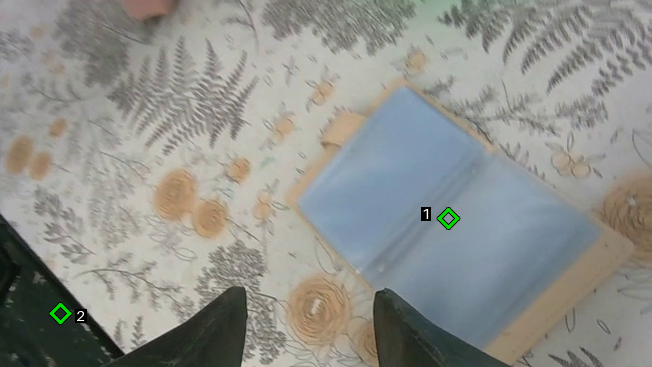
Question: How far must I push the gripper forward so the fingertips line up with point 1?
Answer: around 0.080 m

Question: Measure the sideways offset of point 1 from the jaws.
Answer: 0.073 m right

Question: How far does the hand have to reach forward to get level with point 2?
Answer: around 0.105 m

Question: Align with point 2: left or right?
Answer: left

